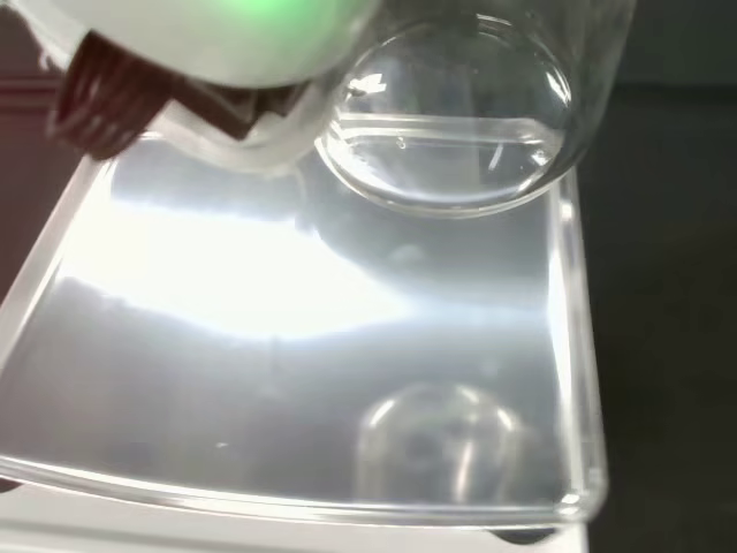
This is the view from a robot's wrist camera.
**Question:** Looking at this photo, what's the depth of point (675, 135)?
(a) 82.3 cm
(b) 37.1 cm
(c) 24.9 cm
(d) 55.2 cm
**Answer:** (b) 37.1 cm

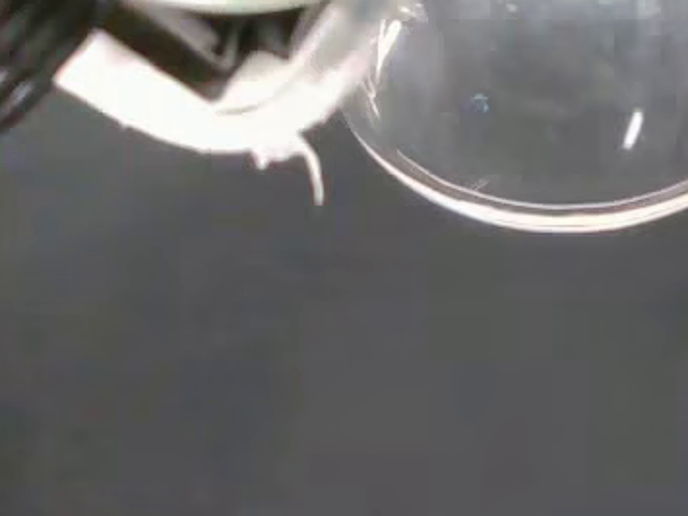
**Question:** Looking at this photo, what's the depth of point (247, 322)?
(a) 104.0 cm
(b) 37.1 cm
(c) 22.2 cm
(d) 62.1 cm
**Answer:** (b) 37.1 cm

